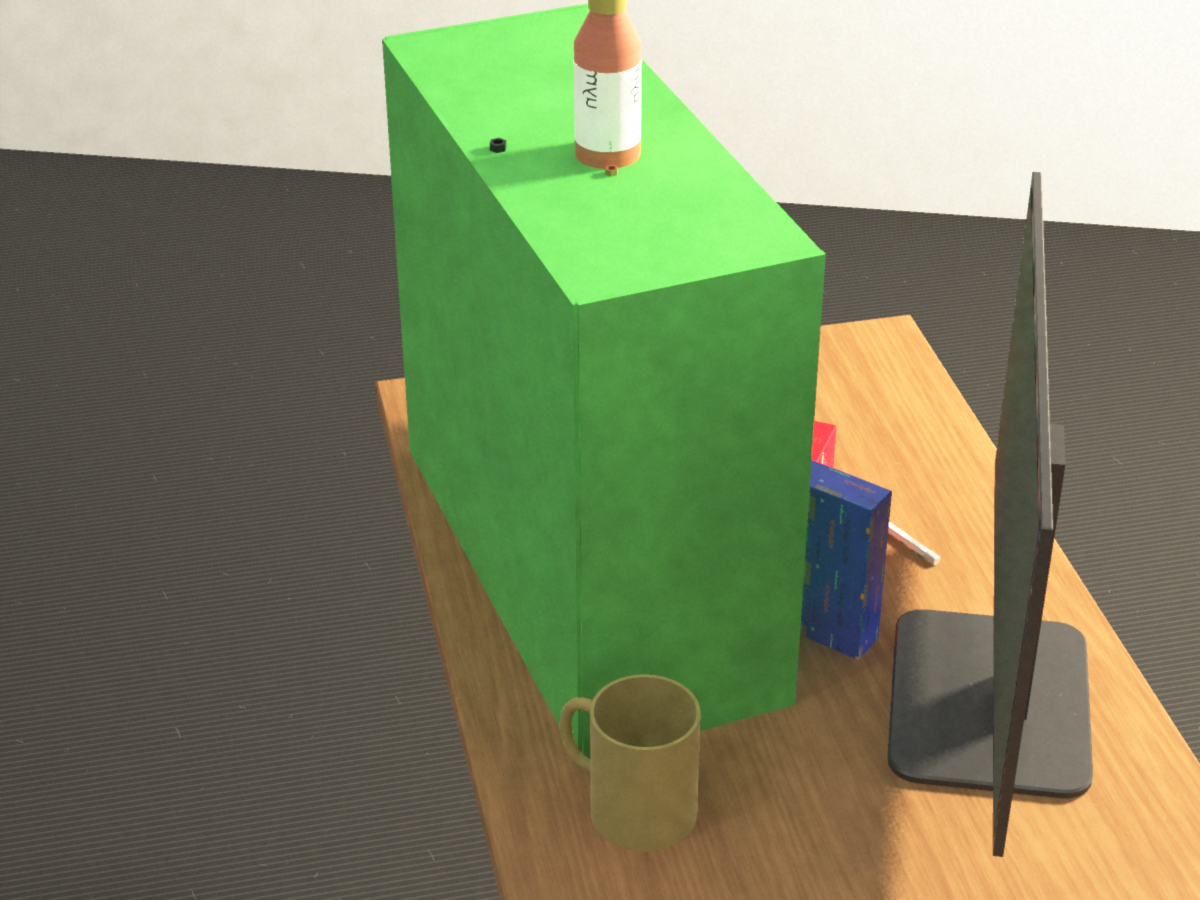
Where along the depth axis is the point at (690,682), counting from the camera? 1.8 m
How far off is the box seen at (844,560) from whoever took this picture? 1.9 m
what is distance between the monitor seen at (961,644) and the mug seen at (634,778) 0.4 m
